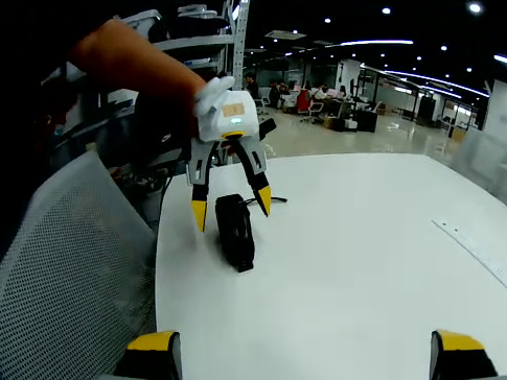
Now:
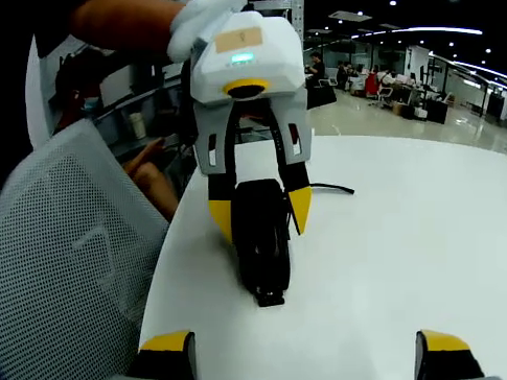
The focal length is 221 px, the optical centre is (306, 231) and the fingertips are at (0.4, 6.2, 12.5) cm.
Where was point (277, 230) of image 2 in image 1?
[246, 218]
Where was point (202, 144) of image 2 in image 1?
[192, 166]
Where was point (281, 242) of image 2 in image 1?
[249, 228]
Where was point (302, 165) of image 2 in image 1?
[263, 173]
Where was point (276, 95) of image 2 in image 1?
[245, 136]
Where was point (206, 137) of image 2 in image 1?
[196, 161]
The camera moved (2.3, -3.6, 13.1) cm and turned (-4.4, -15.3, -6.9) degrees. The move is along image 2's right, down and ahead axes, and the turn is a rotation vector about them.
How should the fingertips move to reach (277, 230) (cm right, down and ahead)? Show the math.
In image 1: (246, 218)
Lens distortion: too large to triangulate
Depth ≈ 17.2 cm
Right of the camera = (x - centre x) * depth / focal length = (277 - 306) * 17.2 / 221 = -2.3 cm
Down from the camera = (y - centre y) * depth / focal length = (230 - 231) * 17.2 / 221 = -0.1 cm
From the fingertips = (right, down, depth) - fingertips = (-2.3, -0.1, 17.2) - (0.4, 6.2, 12.5) = (-2.7, -6.3, 4.7) cm
Between the fingers? no
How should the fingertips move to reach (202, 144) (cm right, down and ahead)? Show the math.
In image 1: (192, 166)
Lens distortion: noticeable, but triangulation still works here
Corrected for the turn = (192, 166) rotated by (4.4, 15.3, 6.9) degrees = (266, 145)
Disparity in x = 266 - 202 = 64 px
Pixels from centre = 266 - 306 = -40 px
Depth = (focal length * move right - pixels from centre * move ahead) / disparity = (221 * 2.3 - (-40) * 13.1) / 64 = (508.3 - (-524)) / 64 = 1032.3 / 64 = 16.1 cm
Right of the camera ≈ -8.8 cm
Down from the camera ≈ -7.3 cm
From the fingertips = (right, down, depth) - fingertips = (-8.8, -7.3, 16.1) - (0.4, 6.2, 12.5) = (-9.2, -13.5, 3.6) cm
Between the fingers? no
